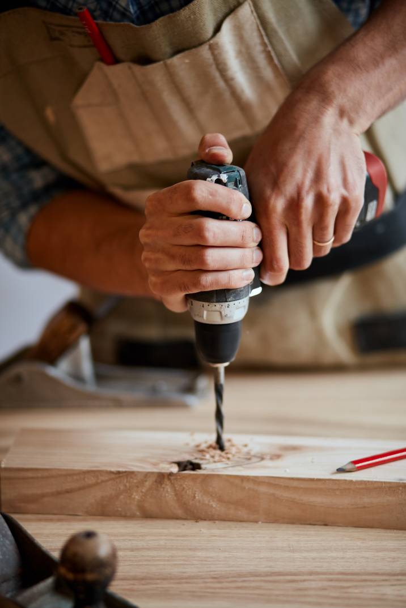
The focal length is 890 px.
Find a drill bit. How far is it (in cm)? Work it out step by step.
Location: (219, 405)
Edge pixels: (218, 365), (221, 451)
Size in the image = sqrt((221 - 218)**2 + (451 - 365)**2) = 86 px
Real size ~ 6.6 cm
Depth = focal length * real size / size in the image = 890 * 6.6 / 86 = 68.3 cm
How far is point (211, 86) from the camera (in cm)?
74.9
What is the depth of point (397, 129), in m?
0.845
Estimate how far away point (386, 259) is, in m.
0.915
